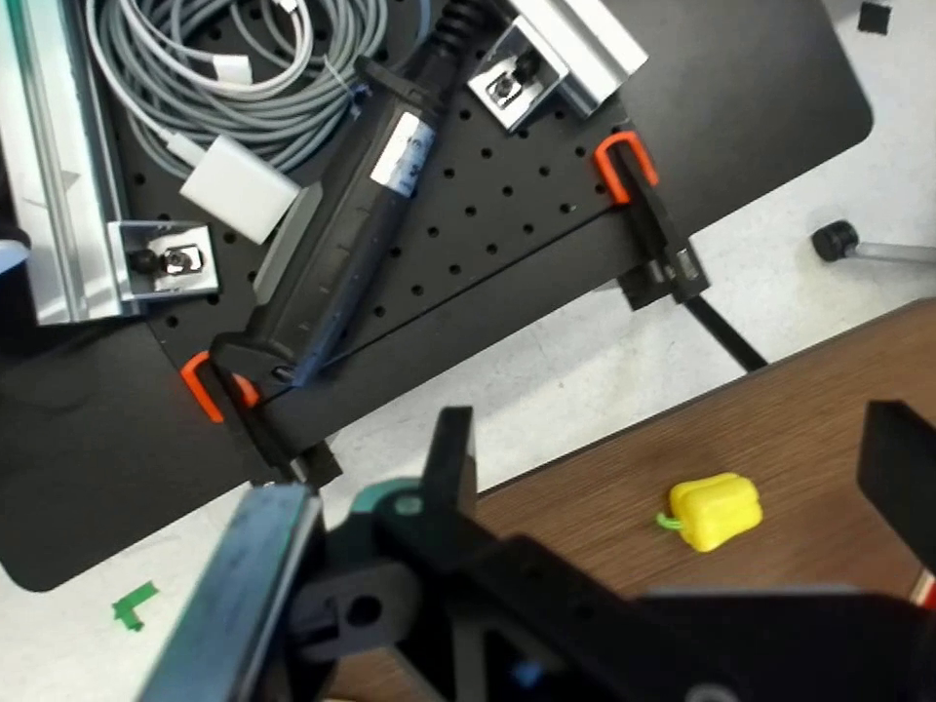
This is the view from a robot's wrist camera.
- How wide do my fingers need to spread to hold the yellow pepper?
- around 6.6 cm
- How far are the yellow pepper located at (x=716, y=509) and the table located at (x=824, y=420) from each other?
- around 12.2 cm
